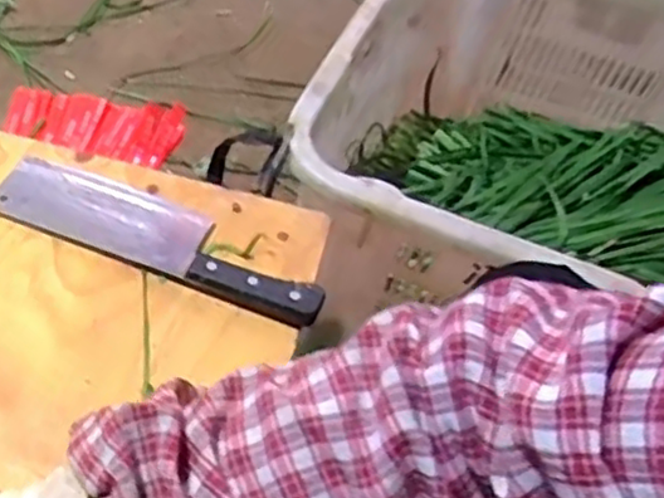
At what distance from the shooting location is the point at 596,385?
0.304m

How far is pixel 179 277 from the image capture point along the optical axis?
1.945 feet

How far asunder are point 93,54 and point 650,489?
1.190 meters

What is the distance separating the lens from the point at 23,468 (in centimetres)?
48.4

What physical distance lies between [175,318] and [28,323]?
0.349 ft

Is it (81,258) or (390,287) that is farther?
(390,287)

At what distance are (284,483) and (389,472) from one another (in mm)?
41

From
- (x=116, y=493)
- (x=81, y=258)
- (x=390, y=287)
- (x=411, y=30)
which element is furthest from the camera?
(x=411, y=30)

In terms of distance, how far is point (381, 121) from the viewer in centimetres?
118.5

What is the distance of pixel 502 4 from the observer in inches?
40.72

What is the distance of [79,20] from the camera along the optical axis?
4.611ft

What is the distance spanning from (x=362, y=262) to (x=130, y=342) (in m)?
0.342

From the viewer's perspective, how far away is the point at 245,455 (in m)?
0.346

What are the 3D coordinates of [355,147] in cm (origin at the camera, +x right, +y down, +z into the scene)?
(2.2, -12.4, 106.4)

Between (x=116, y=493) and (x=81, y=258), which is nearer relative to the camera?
(x=116, y=493)

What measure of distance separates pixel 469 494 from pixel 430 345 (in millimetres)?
62

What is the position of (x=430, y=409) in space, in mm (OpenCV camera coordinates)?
(37, 64, 338)

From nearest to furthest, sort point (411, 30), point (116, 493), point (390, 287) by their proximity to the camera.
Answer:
point (116, 493) → point (390, 287) → point (411, 30)

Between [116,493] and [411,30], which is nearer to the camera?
[116,493]

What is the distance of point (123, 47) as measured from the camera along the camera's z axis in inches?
52.36

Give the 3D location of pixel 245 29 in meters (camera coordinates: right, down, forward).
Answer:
(-0.148, -0.361, 1.386)

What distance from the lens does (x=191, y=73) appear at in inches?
52.65

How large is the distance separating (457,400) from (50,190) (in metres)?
0.412
